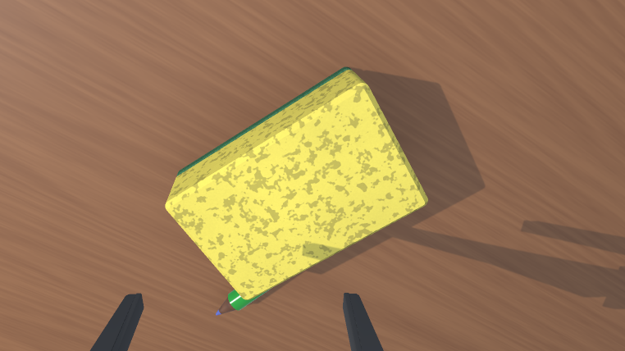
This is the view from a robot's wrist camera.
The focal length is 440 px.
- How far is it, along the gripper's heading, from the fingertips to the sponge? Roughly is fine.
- 52 millimetres
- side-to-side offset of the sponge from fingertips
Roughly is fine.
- 19 millimetres to the right
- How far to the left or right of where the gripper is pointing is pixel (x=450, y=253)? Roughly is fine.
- 107 millimetres to the right
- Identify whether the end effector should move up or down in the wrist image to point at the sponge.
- Up
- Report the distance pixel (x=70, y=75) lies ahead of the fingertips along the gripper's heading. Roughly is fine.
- 85 millimetres
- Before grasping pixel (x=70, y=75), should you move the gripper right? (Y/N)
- N
